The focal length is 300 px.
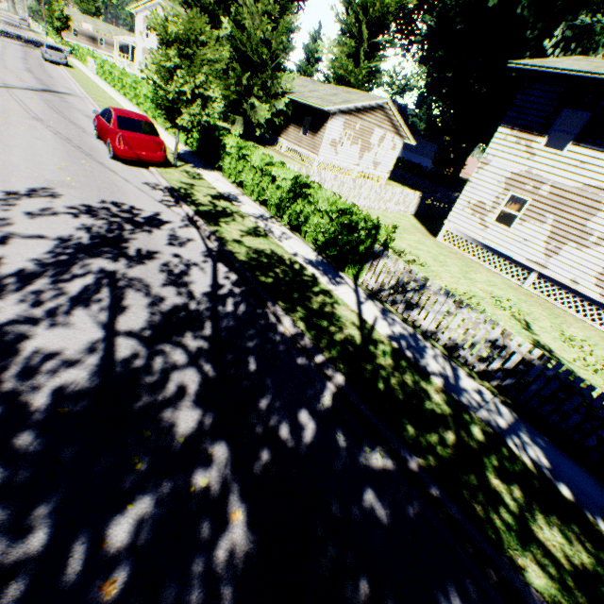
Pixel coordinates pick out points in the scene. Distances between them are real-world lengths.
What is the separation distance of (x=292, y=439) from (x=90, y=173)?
10829mm

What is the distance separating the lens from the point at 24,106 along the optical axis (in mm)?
14258

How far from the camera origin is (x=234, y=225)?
9.74 meters

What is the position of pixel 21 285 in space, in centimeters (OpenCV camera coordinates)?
(-463, -27, 498)

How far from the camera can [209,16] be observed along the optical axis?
2916 cm

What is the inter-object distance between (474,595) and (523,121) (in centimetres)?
1757

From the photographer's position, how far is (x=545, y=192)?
13.5 m

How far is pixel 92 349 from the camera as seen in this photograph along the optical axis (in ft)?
14.4

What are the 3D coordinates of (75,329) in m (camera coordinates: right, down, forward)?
(-3.44, 0.42, 4.58)

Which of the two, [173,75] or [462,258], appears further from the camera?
[462,258]

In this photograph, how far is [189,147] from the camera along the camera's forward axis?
703 inches

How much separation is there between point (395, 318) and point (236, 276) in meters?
4.20

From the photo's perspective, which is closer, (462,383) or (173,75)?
(462,383)

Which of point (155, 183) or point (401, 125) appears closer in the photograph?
point (155, 183)

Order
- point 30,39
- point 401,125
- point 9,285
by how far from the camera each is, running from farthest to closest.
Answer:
1. point 30,39
2. point 401,125
3. point 9,285

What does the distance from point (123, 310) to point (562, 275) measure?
16792mm

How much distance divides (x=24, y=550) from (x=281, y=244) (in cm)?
824

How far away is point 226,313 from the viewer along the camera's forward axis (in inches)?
238

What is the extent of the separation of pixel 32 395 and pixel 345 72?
1321 inches

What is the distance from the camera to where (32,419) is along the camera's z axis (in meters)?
3.40

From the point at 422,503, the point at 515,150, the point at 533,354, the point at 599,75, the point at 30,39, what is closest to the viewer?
the point at 422,503

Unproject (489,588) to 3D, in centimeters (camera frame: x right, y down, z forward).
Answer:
(212, 324, 342)

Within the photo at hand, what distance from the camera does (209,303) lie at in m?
6.15
